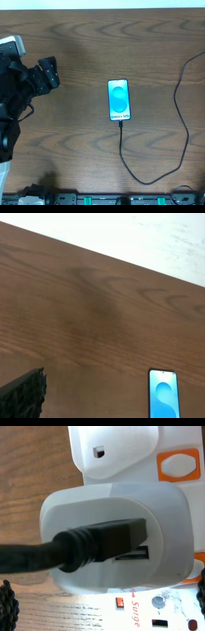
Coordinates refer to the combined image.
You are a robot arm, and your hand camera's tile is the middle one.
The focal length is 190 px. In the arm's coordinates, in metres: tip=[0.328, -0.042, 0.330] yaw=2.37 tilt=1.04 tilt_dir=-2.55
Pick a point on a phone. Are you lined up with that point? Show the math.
Phone: pixel (164, 393)
Where the gripper would land, going straight down: (68, 415)
Gap right in the image: about 0.209 m
Gap up in the image: about 0.049 m
Image right, in the arm's axes = (cos(yaw), sin(yaw)) = (cos(2.37), sin(2.37)) = (-0.717, 0.697)
Image up, in the arm's axes = (-sin(yaw), cos(yaw)) = (-0.697, -0.717)
Move = gap right * image right + gap up * image up = 0.209 * (-0.717, 0.697) + 0.049 * (-0.697, -0.717) = (-0.184, 0.111) m
Goal = tip + move = (0.328, -0.042) + (-0.184, 0.111) = (0.144, 0.069) m
Length of the move = sqrt((-0.184)^2 + 0.111^2) = 0.215 m
Lined up (within 0.02 m)? 0.215 >= 0.02, so no
